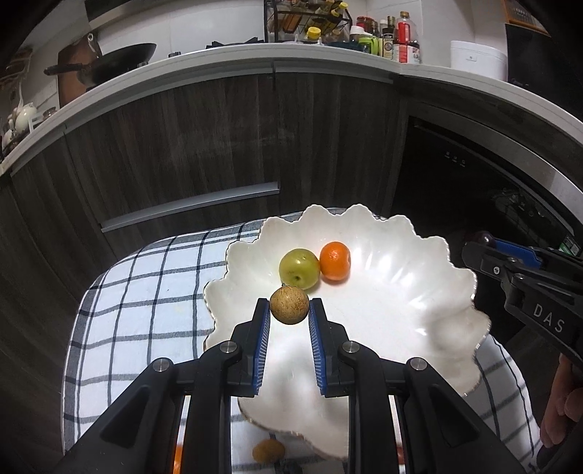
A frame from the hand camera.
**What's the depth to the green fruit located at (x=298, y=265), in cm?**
It's 24.3 cm away.

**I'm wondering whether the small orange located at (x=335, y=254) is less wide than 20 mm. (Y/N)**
N

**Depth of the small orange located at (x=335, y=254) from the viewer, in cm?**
25.5 cm or so.

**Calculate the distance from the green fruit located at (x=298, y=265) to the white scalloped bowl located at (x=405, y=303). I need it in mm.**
141 mm or so.

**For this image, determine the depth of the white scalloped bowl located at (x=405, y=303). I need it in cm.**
Roughly 24.2 cm from the viewpoint.

